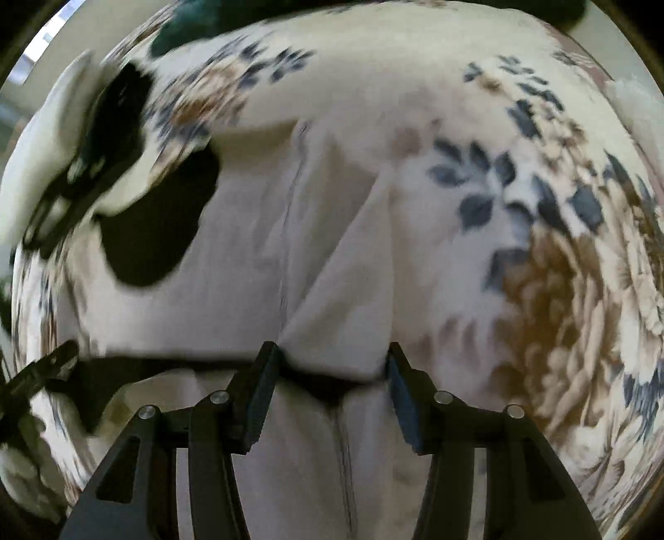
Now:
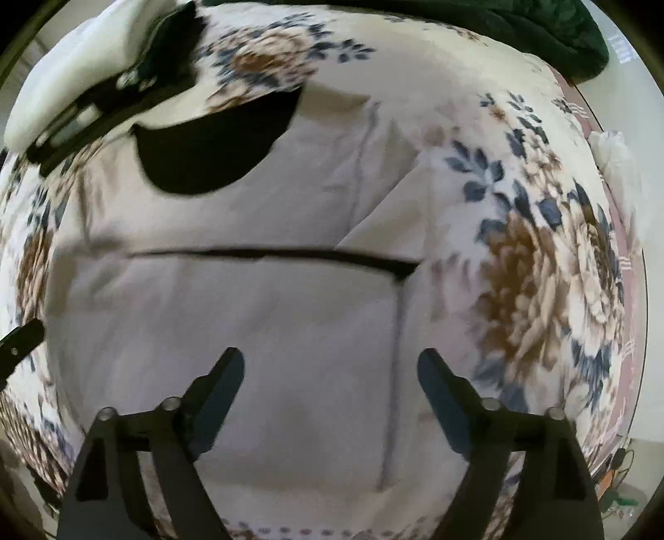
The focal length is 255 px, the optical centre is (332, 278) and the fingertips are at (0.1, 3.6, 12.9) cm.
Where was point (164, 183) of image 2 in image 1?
[123, 276]
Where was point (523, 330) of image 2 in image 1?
[559, 395]
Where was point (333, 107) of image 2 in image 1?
[257, 149]
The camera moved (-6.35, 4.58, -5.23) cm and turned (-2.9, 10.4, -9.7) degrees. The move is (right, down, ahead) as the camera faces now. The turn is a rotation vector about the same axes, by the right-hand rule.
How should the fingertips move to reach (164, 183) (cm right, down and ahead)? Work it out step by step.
In image 1: (123, 276)
Lens distortion: too large to triangulate
Depth ≈ 19.3 cm
Right of the camera ≈ -16.0 cm
Down from the camera ≈ -9.0 cm
Offset = (right, down, depth) - fingertips = (-16.0, -9.0, 19.3) - (0.1, 3.6, 12.9) = (-16.1, -12.6, 6.4) cm
Between the fingers? no
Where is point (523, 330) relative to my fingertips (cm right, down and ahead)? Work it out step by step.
In image 1: (559, 395)
Lens distortion: too large to triangulate
Depth ≈ 18.6 cm
Right of the camera ≈ 18.0 cm
Down from the camera ≈ 4.9 cm
Offset = (right, down, depth) - fingertips = (18.0, 4.9, 18.6) - (0.1, 3.6, 12.9) = (17.9, 1.3, 5.7) cm
Between the fingers? no
